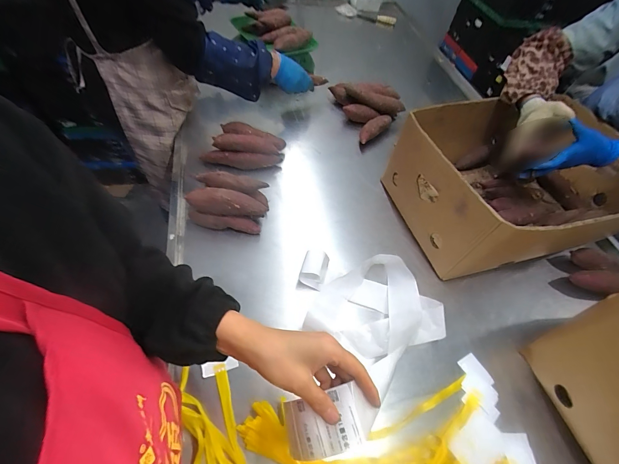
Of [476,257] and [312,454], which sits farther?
[476,257]

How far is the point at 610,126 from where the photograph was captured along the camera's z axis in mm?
716

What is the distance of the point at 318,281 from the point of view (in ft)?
2.063

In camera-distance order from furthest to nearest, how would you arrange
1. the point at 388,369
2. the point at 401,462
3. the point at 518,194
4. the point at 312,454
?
the point at 518,194, the point at 401,462, the point at 388,369, the point at 312,454

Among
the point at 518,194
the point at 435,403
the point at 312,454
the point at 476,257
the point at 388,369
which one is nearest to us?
the point at 312,454

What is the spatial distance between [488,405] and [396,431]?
18.0 centimetres

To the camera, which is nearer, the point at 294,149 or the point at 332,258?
the point at 332,258

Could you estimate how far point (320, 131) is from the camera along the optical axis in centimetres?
98.6

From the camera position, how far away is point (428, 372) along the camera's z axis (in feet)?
1.825

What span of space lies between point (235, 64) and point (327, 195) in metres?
0.400

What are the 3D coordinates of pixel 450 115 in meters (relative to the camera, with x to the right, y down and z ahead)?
(0.353, -0.293, 0.747)

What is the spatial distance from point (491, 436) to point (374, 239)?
42.1cm

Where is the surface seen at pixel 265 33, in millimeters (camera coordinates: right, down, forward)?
(-147, -673, 1005)

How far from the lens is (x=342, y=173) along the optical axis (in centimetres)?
87.6

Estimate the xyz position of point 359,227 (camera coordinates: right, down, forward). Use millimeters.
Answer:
(127, -11, 748)

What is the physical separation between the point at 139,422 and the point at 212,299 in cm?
13.9

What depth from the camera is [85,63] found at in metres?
0.703

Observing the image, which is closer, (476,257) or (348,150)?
(476,257)

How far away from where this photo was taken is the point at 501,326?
625 mm

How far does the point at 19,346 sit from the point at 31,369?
0.014 m

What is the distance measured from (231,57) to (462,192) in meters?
0.618

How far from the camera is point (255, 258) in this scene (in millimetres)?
680

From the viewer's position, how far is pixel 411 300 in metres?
0.584
